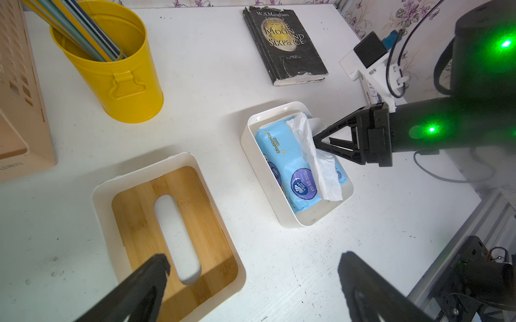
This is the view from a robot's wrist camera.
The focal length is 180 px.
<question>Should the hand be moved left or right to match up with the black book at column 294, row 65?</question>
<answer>right</answer>
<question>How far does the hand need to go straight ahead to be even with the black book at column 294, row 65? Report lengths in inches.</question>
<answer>16 inches</answer>
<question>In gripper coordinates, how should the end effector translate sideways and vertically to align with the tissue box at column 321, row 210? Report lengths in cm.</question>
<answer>10 centimetres to the right, 11 centimetres down</answer>
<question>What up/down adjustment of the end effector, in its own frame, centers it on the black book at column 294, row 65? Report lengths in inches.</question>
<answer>3 inches up</answer>
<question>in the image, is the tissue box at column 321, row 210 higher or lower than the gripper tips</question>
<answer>higher</answer>
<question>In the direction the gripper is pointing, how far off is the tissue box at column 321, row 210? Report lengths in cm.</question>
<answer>15 centimetres</answer>
